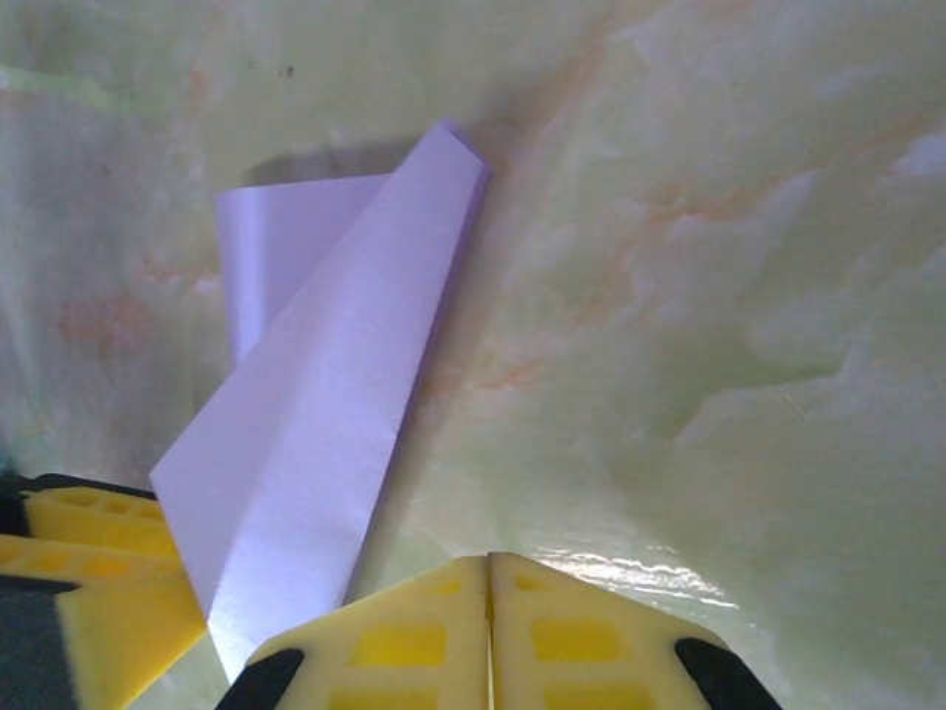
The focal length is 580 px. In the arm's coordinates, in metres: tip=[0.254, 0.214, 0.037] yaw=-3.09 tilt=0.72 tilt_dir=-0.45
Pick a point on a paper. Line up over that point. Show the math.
Paper: at (268, 487)
Spot straight below the gripper: (563, 529)
Offset right in the picture ≈ -0.061 m
Offset up in the picture ≈ 0.004 m
Picture right, in the arm's axes = (cos(yaw), sin(yaw)) = (cos(-3.09), sin(-3.09)) = (-0.999, -0.052)
Picture up, in the arm's axes = (-sin(yaw), cos(yaw)) = (0.052, -0.999)
Move = offset right × picture right + offset up × picture up = -0.061 × (-0.999, -0.052) + 0.004 × (0.052, -0.999) = (0.061, -0.001) m
Goal = tip + move = (0.254, 0.214) + (0.061, -0.001) = (0.315, 0.213) m
Length of the move = √(0.061² + (-0.001)²) = 0.061 m
Lined up before the move (within 0.02 m)? 0.061 ≥ 0.02, so no
